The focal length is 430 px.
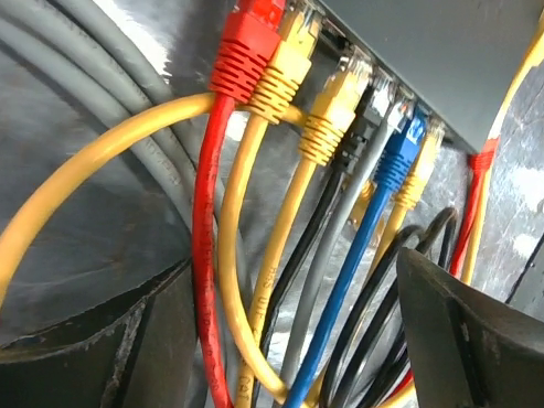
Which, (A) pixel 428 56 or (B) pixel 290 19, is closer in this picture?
(B) pixel 290 19

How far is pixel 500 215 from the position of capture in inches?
11.56

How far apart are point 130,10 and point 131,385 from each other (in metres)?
0.092

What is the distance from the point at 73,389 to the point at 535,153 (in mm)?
325

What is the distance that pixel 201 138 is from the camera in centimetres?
14.0

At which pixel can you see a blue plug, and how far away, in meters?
[400,153], 0.170 meters

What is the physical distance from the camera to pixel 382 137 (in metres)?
0.164

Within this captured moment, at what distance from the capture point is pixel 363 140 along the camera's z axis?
0.158 meters

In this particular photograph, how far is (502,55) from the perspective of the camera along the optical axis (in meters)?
0.182

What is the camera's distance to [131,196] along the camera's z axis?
0.133 metres

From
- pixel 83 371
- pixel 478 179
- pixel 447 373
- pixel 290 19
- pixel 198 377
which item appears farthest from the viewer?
pixel 478 179

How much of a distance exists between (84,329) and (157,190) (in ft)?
0.197

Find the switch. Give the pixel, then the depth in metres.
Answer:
(420, 38), 0.146 metres

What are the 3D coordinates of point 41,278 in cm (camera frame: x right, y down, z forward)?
(-6.4, 2.1, 12.5)

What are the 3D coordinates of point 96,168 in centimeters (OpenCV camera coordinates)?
(-4.3, -0.9, 11.0)

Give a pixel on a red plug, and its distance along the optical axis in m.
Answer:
[244,42], 0.116 m

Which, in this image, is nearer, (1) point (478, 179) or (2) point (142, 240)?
(2) point (142, 240)

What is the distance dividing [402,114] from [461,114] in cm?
3.2

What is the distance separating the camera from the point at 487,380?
7.0 centimetres

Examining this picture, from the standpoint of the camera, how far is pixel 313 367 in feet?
0.506
